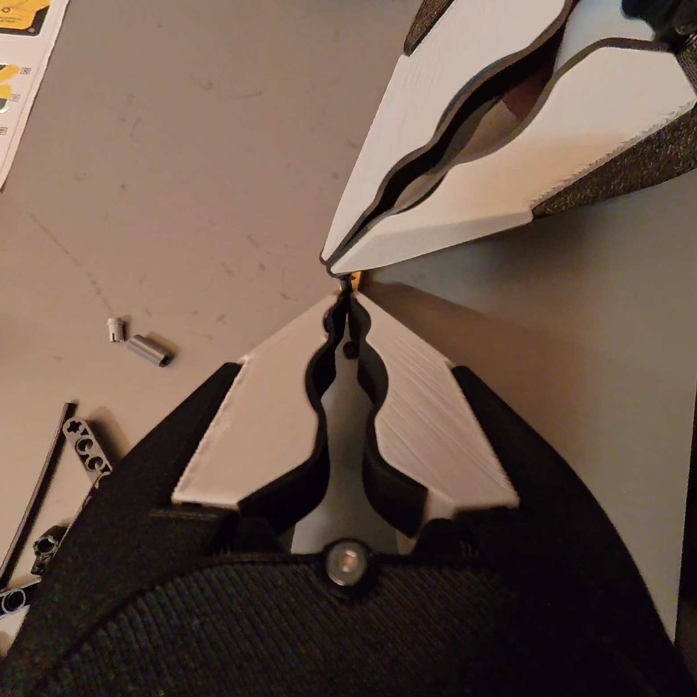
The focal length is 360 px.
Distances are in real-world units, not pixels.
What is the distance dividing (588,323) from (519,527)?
137 mm

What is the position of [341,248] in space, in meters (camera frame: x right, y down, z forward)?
(-0.002, -0.035, 0.123)

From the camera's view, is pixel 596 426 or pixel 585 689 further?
pixel 596 426

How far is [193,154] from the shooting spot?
177 millimetres

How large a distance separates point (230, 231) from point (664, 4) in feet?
0.53

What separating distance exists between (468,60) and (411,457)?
0.10m

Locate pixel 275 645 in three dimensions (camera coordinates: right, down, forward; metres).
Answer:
(-0.009, 0.037, 0.046)

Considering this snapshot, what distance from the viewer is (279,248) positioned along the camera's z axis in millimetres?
167

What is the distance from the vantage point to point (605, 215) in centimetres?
17.7

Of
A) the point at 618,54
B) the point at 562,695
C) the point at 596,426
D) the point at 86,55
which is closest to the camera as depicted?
the point at 562,695

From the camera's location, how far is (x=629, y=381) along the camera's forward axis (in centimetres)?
15.7

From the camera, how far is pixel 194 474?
0.07m

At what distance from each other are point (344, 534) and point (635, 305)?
166 mm

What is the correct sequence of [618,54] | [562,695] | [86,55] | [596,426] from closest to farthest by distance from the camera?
[562,695] < [618,54] < [596,426] < [86,55]

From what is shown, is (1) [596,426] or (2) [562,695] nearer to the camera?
(2) [562,695]

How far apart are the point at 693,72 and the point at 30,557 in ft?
0.81

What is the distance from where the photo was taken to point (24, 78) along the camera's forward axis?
0.18m

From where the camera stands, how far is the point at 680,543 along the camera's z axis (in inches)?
5.59

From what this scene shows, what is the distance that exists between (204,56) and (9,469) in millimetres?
219

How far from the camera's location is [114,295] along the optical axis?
0.16 metres

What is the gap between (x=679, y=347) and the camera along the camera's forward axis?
0.16 metres

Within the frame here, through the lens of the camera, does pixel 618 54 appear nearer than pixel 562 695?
No

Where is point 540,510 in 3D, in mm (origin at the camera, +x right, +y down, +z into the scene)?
(34, 28, 64)
